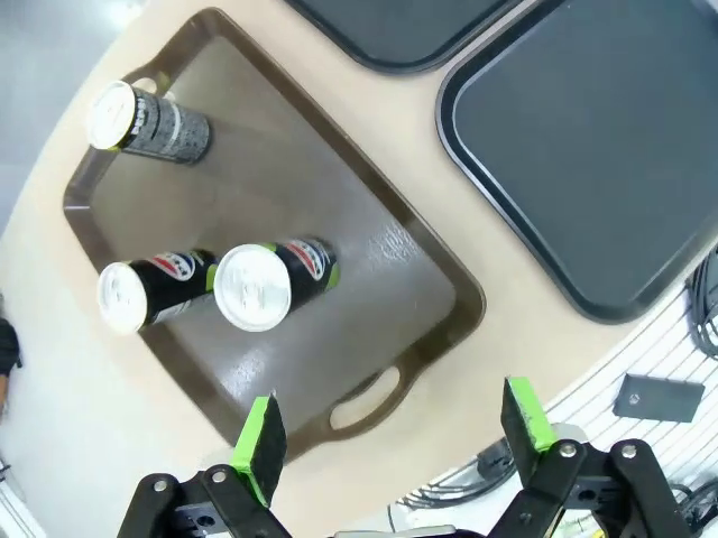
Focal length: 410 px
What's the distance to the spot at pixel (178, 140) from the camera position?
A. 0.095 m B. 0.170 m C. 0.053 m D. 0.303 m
D. 0.303 m
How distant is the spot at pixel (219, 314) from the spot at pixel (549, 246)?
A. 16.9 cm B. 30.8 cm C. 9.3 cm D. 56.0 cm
B. 30.8 cm
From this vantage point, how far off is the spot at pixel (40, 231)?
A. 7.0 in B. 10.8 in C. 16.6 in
C. 16.6 in
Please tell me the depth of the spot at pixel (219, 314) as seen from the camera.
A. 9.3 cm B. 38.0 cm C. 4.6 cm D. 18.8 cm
B. 38.0 cm
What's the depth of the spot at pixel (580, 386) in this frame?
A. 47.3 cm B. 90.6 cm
A. 47.3 cm
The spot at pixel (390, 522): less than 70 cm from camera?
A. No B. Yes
B. Yes
